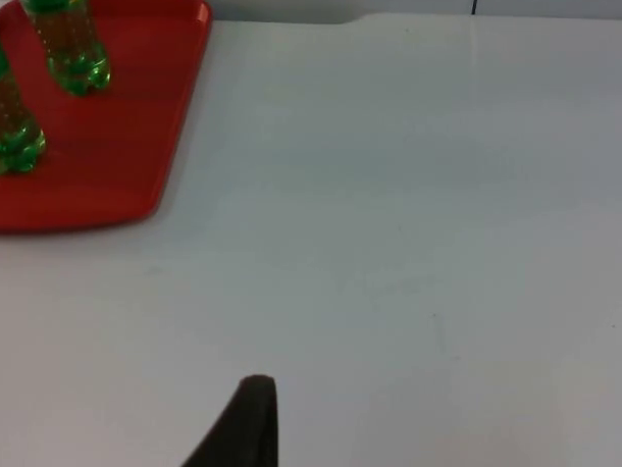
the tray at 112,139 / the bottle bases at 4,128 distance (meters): 0.093
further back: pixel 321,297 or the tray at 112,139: tray at 112,139
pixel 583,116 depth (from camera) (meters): 0.598
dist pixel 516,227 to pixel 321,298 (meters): 0.172
